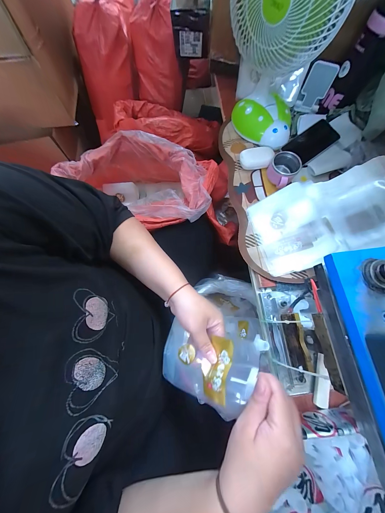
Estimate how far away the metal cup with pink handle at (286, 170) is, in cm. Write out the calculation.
Edge pixels: (295, 153), (272, 184)
Physical span ≈ 9.5 cm
Apparent span = √((295 - 272)² + (184 - 153)²) = 39 px
Focal length ≈ 190 px
Depth = focal length · physical span / apparent span = 190 · 9.5 / 39 = 46.3 cm
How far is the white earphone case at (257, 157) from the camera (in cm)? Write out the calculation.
Edge pixels: (239, 160), (274, 155)
Physical span ≈ 9.4 cm
Apparent span = √((274 - 239)² + (160 - 155)²) = 35 px
Depth = focal length · physical span / apparent span = 190 · 9.4 / 35 = 51.0 cm
